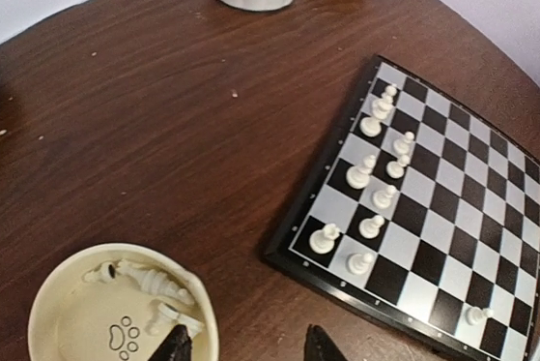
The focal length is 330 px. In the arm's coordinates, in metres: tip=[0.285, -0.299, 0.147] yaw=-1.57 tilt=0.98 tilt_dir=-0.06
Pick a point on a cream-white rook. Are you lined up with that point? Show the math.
Cream-white rook: pixel (357, 176)
Going straight down, the gripper lands at: (230, 346)
Gap right in the picture ≈ 0.100 m
Gap up in the picture ≈ 0.128 m
Picture right, in the arm's axes = (cos(yaw), sin(yaw)) = (cos(-1.57), sin(-1.57)) = (0.001, -1.000)
Picture up, in the arm's axes = (-sin(yaw), cos(yaw)) = (1.000, 0.001)
Move = gap right * picture right + gap up * picture up = 0.100 * (0.001, -1.000) + 0.128 * (1.000, 0.001) = (0.128, -0.100) m
Goal = tip + move = (0.285, -0.299) + (0.128, -0.100) = (0.413, -0.399) m
Distance to move = sqrt(0.128^2 + (-0.100)^2) = 0.162 m
Lined up (within 0.02 m)? 0.162 >= 0.02, so no
